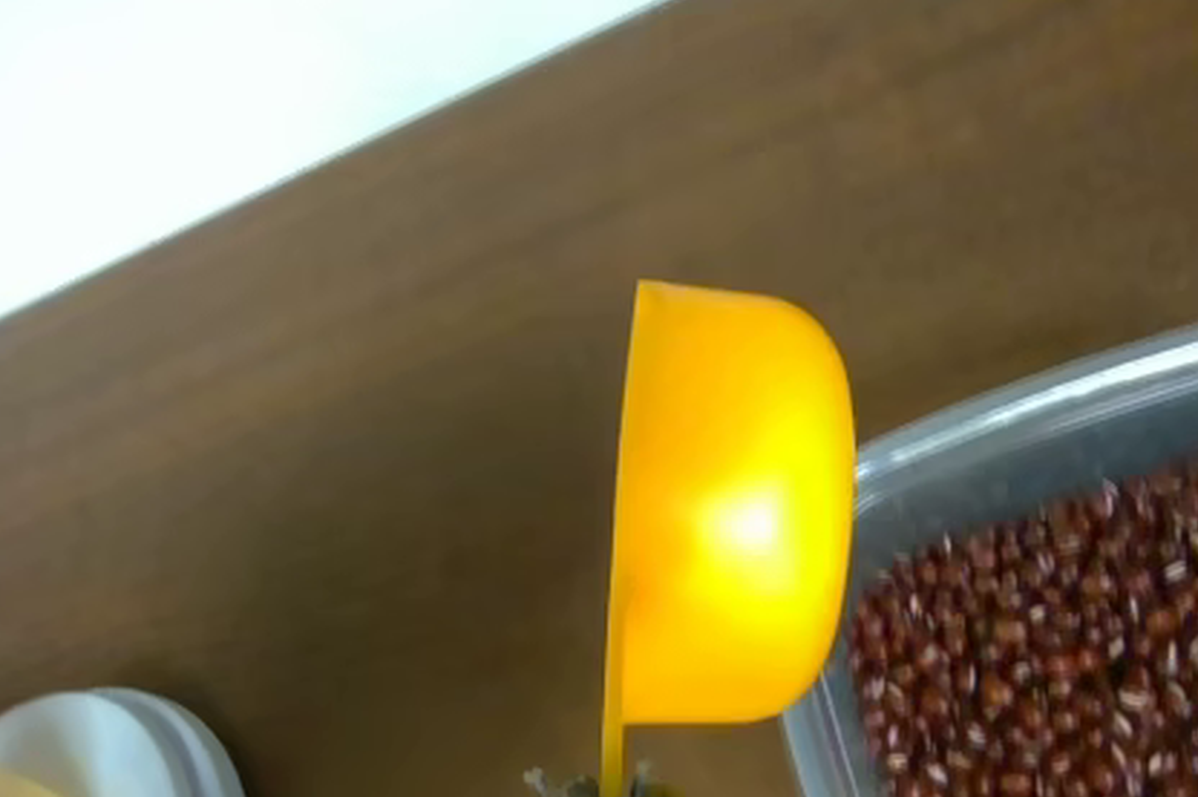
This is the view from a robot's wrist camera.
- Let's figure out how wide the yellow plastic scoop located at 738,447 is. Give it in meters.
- 0.028m.
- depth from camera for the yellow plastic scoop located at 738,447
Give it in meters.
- 0.110m.
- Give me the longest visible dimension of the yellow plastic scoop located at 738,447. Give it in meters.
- 0.054m.
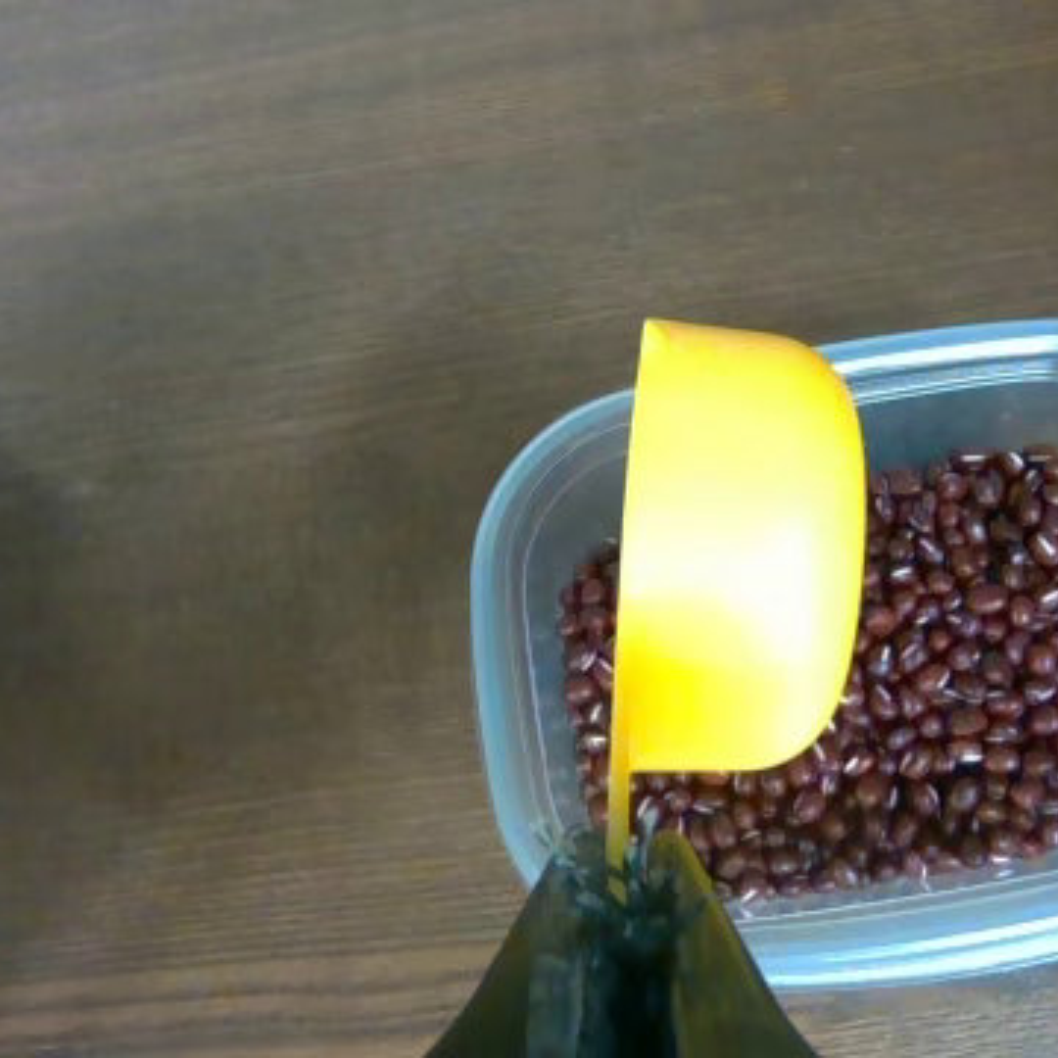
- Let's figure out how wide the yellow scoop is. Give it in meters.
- 0.029m.
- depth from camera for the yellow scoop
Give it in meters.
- 0.109m.
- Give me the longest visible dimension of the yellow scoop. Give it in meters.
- 0.054m.
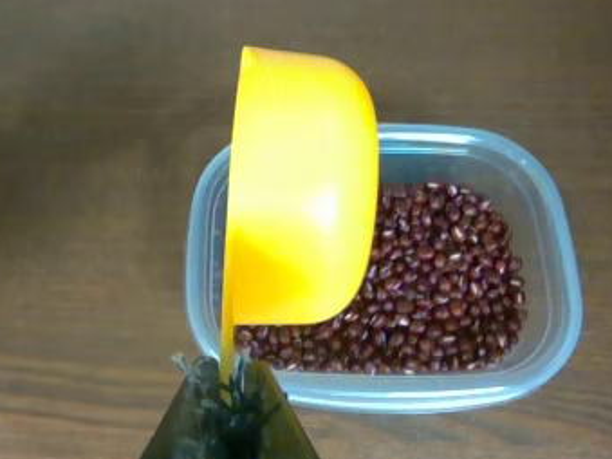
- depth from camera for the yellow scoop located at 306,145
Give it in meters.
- 0.110m.
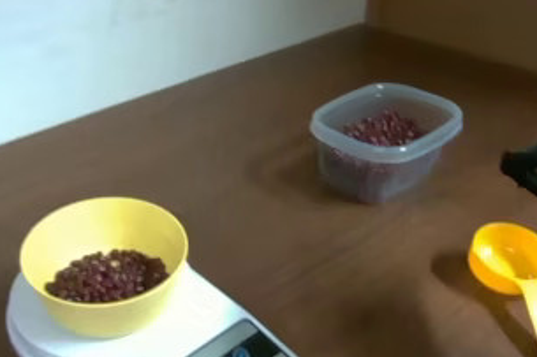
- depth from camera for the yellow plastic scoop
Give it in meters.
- 0.496m.
